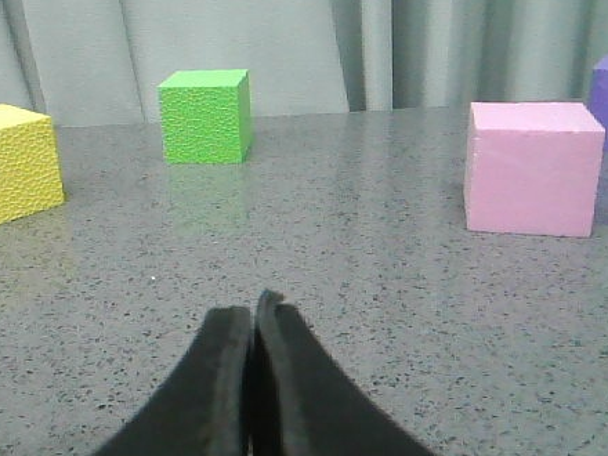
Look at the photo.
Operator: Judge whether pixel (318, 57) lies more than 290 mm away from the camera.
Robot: Yes
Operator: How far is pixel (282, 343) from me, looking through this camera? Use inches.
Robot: Estimated at 4.0 in.
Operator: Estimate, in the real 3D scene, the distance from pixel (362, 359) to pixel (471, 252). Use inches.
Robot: Roughly 4.6 in.
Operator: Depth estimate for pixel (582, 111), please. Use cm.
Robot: Depth: 38.7 cm.
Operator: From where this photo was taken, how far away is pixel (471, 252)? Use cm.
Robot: 36.5 cm or so.
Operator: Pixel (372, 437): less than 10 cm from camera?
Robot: Yes
